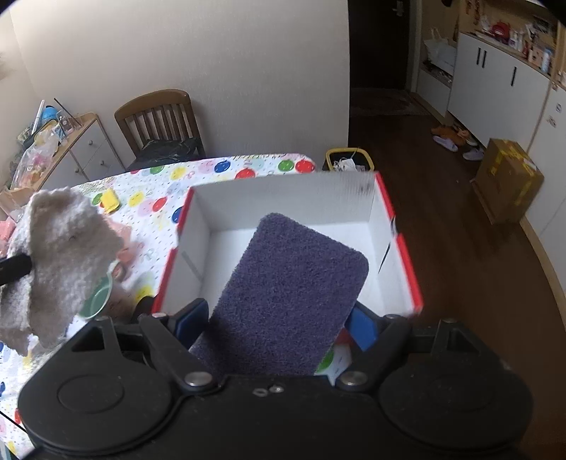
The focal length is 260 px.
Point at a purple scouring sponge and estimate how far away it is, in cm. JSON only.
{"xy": [287, 299], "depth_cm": 13.1}
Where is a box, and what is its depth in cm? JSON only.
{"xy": [346, 206], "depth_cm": 40.9}
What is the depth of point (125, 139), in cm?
122.0
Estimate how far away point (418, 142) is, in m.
1.820
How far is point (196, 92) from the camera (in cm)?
106.8
